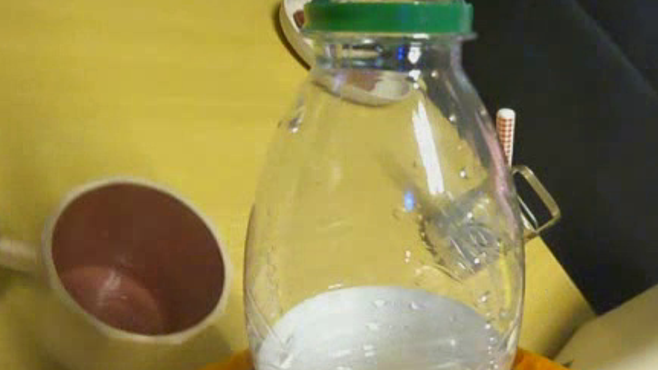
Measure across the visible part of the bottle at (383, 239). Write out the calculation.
Real size ≈ 5.7 cm
Opposite edges: (248, 239), (522, 239)
Apparent size = 522 − 248 = 274 px
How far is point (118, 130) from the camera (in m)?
0.355
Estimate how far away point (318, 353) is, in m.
0.092
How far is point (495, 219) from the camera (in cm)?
9.6
